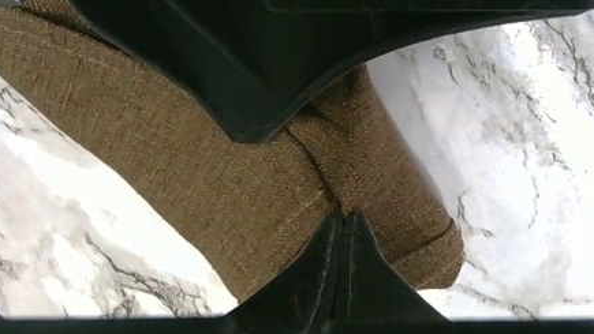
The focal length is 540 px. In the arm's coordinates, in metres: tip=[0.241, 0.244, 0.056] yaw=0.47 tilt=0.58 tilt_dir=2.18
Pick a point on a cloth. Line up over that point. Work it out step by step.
Cloth: at (250, 203)
Going straight down, the gripper lands at: (355, 196)
Gap right in the image ≈ -0.037 m
Gap up in the image ≈ -0.007 m
Image right, in the arm's axes = (cos(yaw), sin(yaw)) = (cos(0.47), sin(0.47)) = (0.892, 0.453)
Image up, in the arm's axes = (-sin(yaw), cos(yaw)) = (-0.453, 0.892)
Move = gap right × image right + gap up × image up = -0.037 × (0.892, 0.453) + (-0.007) × (-0.453, 0.892) = (-0.030, -0.023) m
Goal = tip + move = (0.241, 0.244) + (-0.030, -0.023) = (0.211, 0.221) m
Length of the move = √((-0.030)² + (-0.023)²) = 0.038 m
Already lined up (within 0.02 m)? 0.038 ≥ 0.02, so no
